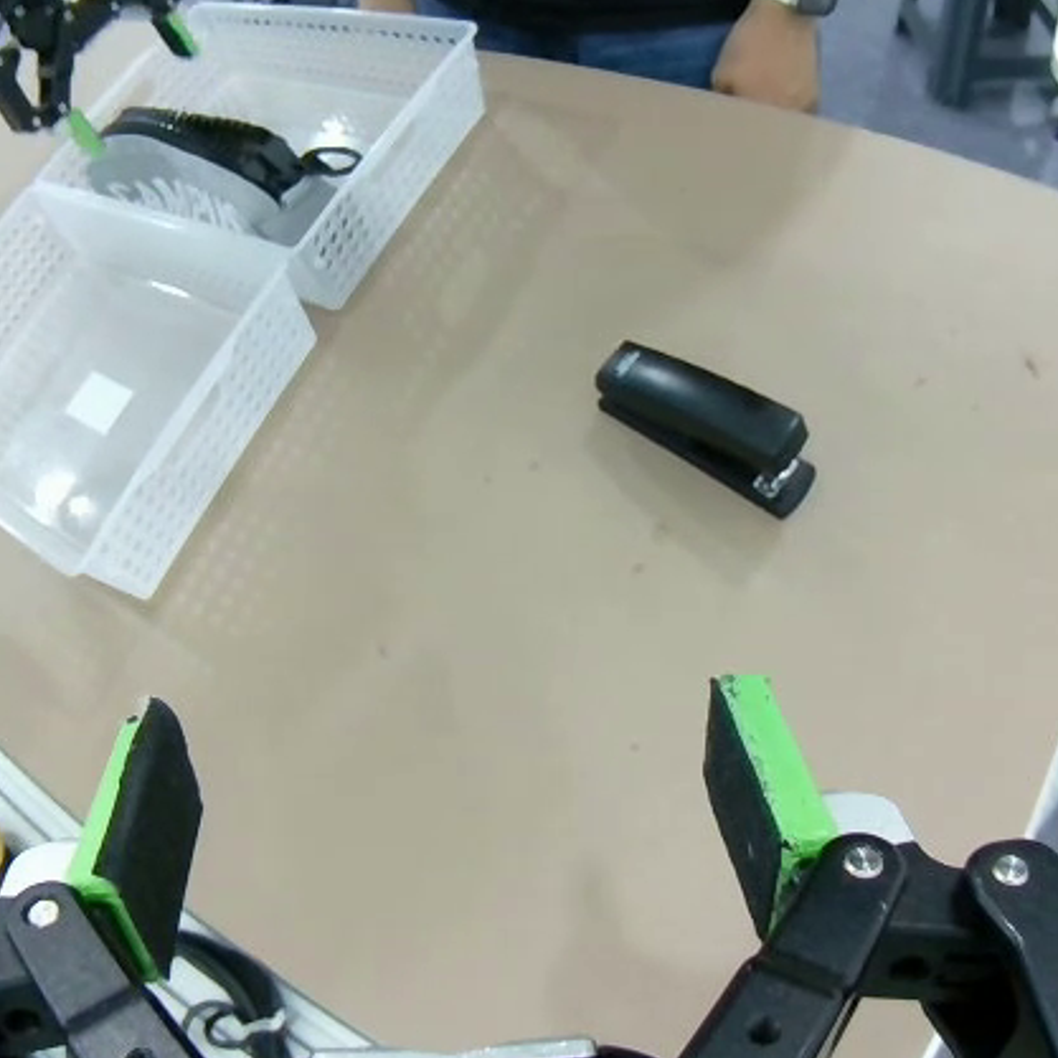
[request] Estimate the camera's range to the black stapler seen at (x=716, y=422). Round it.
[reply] 42 cm.
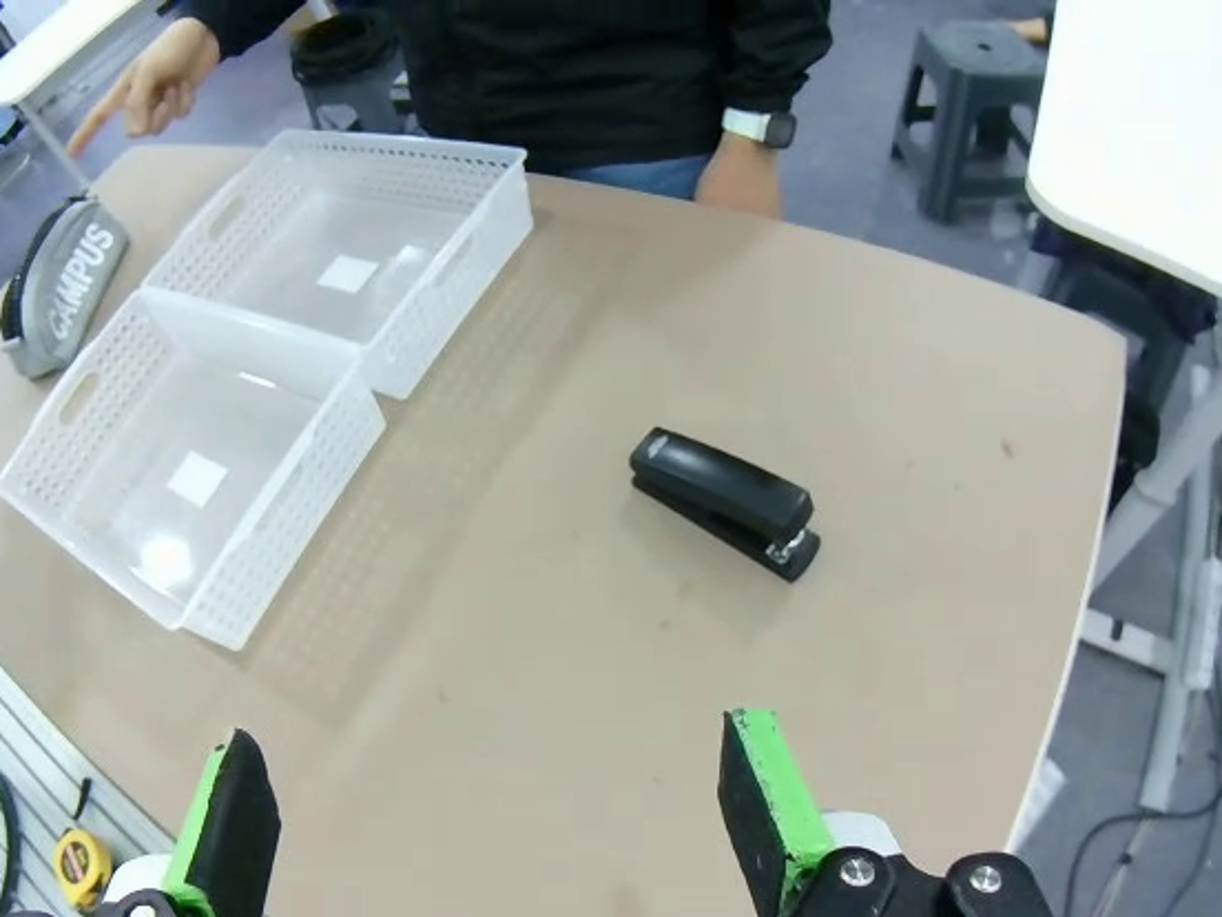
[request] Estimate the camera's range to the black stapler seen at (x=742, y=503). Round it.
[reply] 42 cm.
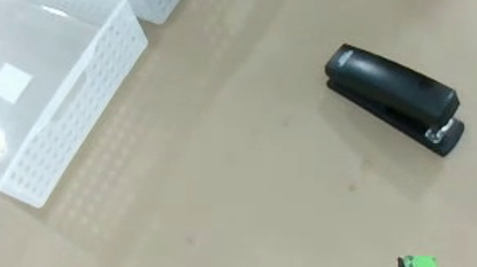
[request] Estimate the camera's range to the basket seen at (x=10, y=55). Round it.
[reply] 59 cm.
